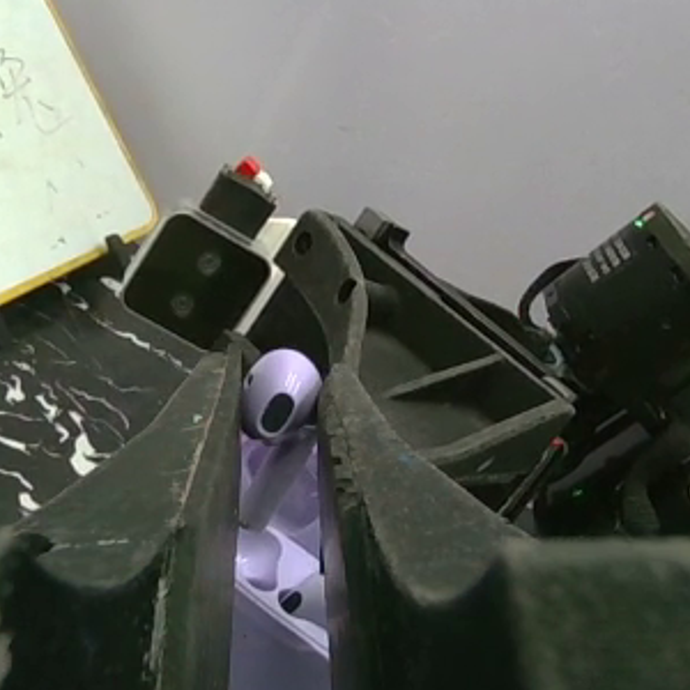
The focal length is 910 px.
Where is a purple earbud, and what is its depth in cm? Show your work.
Pixel: (284, 382)
Edges: (268, 441), (291, 349)
Span in pixels = √((291 - 268)² + (441 - 349)²) = 95 px
True span ≈ 1.5 cm
Depth = focal length × true span / span in pixels = 910 × 1.5 / 95 = 14.4 cm
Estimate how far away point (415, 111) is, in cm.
65.3
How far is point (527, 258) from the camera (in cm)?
65.1
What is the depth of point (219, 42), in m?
0.693
